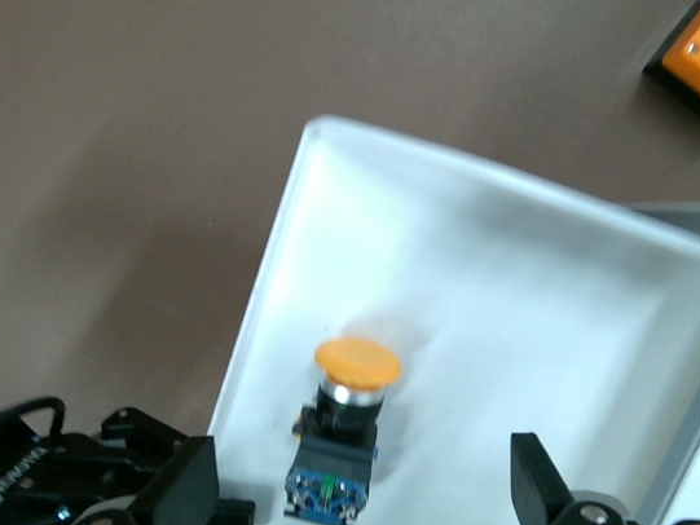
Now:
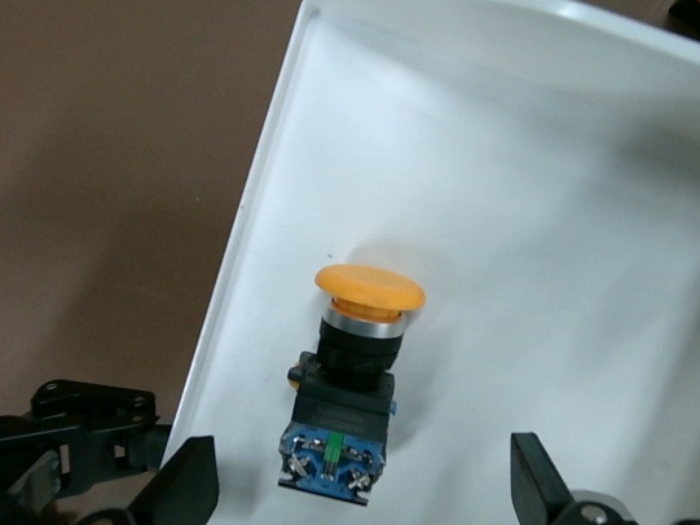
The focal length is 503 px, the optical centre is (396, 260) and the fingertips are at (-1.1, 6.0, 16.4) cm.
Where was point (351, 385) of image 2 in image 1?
[341, 438]
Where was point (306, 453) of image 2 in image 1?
[305, 490]
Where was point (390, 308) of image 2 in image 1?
[371, 382]
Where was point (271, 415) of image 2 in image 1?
[277, 454]
